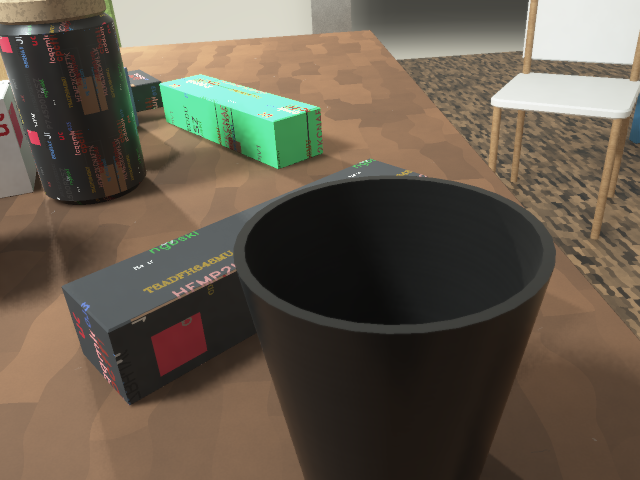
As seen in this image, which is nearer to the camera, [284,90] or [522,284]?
[522,284]

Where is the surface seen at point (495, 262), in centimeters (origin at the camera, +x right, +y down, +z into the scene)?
(5.4, 0.7, 17.7)

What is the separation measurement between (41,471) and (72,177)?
234 millimetres

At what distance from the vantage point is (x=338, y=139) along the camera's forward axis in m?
0.498

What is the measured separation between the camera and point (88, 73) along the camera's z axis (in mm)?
367

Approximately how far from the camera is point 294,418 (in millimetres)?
160

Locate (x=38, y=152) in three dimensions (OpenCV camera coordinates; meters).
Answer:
(-0.190, -0.059, 0.389)

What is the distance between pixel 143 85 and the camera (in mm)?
603

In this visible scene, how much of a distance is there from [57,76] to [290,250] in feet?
0.836

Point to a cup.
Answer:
(393, 277)

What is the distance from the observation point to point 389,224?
0.197m

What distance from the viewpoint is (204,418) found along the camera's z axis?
223mm

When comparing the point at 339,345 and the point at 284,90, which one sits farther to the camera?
the point at 284,90

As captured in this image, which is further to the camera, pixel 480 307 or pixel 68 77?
pixel 68 77

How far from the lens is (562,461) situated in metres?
0.197

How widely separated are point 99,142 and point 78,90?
0.118 feet

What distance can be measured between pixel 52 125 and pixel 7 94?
0.077 m

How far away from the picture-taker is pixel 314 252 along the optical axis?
19.3cm
